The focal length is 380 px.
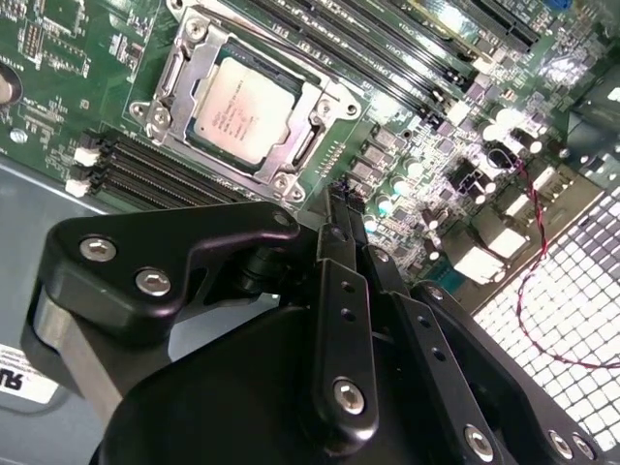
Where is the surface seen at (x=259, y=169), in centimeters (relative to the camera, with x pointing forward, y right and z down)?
(20.7, -2.7, -3.3)

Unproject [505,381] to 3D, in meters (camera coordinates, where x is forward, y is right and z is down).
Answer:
(0.091, 0.047, 0.036)

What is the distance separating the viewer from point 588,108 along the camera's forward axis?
0.18 m

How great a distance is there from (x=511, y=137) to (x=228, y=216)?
0.551 feet

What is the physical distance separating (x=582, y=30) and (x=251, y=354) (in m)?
0.21

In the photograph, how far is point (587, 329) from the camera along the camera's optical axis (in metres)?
0.16

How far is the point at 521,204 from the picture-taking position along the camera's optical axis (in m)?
0.20

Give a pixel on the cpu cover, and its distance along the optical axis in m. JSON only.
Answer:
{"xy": [320, 102], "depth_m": 0.187}

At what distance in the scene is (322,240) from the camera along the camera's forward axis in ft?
0.38

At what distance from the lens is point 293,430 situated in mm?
62

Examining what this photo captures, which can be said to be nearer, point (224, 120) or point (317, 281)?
point (317, 281)

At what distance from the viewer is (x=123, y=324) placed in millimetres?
67

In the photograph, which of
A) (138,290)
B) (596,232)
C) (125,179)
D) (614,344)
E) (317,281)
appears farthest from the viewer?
(125,179)

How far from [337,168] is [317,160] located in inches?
0.48

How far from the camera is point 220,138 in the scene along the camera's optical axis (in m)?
0.20

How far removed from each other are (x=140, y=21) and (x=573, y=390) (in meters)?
0.24

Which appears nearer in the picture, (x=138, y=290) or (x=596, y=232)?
(x=138, y=290)

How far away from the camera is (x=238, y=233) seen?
0.10m
